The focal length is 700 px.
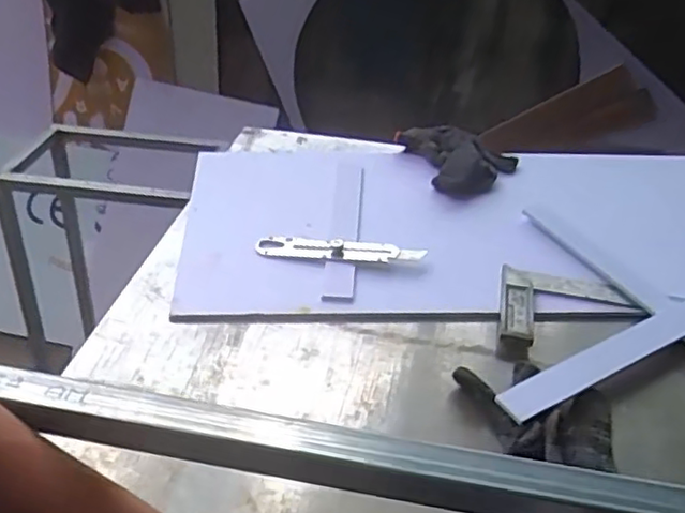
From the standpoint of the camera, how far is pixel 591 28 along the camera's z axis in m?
1.374

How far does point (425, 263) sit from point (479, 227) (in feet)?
0.283

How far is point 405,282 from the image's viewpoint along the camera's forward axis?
63.5 cm

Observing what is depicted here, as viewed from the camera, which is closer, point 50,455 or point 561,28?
point 50,455

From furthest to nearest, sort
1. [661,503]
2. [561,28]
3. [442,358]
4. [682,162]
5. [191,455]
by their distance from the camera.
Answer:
[561,28], [682,162], [442,358], [191,455], [661,503]

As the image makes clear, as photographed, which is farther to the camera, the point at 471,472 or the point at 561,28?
the point at 561,28

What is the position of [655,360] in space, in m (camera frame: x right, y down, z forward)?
(0.248, 0.082, 0.561)

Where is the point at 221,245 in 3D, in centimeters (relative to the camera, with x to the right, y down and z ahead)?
(-11.4, -1.0, 66.2)

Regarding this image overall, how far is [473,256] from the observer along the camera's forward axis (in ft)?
2.150

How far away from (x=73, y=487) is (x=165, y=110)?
1.330 metres

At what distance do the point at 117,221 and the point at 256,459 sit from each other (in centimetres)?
136.5

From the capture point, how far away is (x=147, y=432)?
1.017ft

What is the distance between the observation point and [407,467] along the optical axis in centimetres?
29.7

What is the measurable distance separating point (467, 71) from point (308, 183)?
949 mm

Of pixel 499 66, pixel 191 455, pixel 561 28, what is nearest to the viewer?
pixel 191 455

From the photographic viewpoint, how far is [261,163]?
2.632 ft

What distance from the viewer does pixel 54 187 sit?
3.337ft

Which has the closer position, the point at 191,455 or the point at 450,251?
the point at 191,455

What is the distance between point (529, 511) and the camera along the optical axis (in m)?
0.292

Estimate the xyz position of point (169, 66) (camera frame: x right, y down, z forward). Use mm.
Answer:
(-366, -402, 1484)

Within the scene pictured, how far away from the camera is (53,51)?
4.859 feet

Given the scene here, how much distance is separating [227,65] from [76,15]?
32.2 cm

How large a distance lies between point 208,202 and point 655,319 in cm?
42.7
